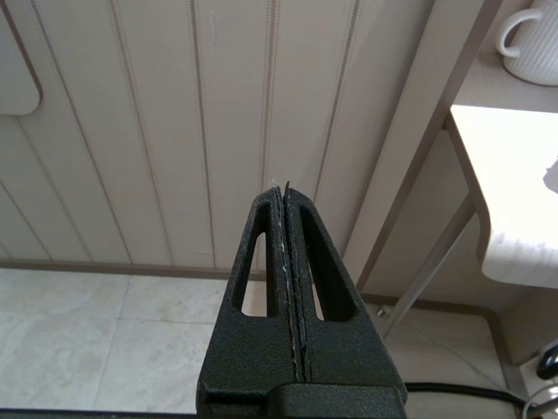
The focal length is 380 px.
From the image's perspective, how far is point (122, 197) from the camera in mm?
859

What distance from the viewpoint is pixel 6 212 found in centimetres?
90.5

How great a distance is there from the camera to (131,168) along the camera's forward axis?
0.793 metres

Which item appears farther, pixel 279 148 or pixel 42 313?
pixel 42 313

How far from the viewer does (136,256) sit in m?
1.036

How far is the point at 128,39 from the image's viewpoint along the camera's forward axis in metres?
0.588

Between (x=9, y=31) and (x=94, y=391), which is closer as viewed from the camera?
(x=9, y=31)

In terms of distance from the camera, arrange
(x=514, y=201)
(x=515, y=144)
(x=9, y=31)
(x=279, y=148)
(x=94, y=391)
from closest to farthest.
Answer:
1. (x=514, y=201)
2. (x=515, y=144)
3. (x=9, y=31)
4. (x=279, y=148)
5. (x=94, y=391)

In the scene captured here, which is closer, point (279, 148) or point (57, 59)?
point (57, 59)

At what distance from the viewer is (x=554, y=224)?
14.47 inches

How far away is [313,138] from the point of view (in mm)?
737

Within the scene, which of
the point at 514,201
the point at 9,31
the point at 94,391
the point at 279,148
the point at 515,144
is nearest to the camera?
the point at 514,201

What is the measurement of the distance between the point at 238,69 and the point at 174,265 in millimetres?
631

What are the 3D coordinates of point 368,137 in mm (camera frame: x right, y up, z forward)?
(160, 135, 730)

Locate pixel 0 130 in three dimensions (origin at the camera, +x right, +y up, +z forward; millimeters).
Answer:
(-561, 160, 719)

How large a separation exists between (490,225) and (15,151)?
855 millimetres

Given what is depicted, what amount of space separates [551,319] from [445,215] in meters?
0.366

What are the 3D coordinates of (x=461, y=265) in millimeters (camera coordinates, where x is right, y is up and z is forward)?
(435, -135, 970)

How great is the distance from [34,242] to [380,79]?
3.152ft

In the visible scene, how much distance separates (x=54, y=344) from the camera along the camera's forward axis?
951mm

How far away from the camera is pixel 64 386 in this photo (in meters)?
0.888

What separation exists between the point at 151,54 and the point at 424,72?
412mm

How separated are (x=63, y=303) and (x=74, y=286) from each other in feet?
0.184
